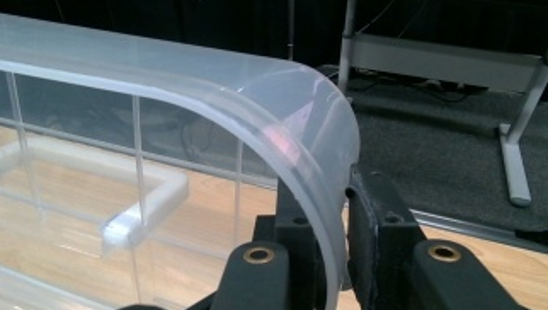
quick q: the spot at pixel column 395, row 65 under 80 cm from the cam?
no
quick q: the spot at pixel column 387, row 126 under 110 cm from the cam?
no
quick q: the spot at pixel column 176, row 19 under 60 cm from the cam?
no
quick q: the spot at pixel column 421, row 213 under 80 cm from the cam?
no
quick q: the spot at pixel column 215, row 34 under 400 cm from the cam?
yes
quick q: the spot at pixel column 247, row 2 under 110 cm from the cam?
no
